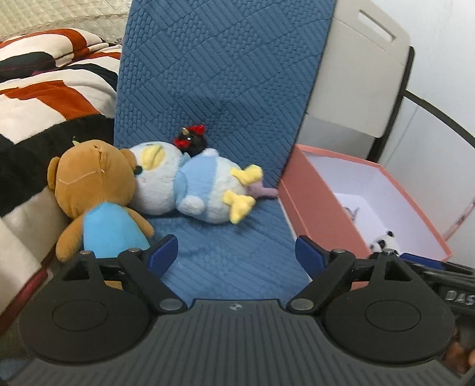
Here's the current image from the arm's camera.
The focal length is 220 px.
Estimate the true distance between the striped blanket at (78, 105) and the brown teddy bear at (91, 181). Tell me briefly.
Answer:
About 195 millimetres.
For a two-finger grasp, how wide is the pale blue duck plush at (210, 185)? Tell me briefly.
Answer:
Roughly 128 millimetres.
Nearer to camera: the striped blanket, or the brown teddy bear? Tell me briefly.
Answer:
The closer one is the brown teddy bear.
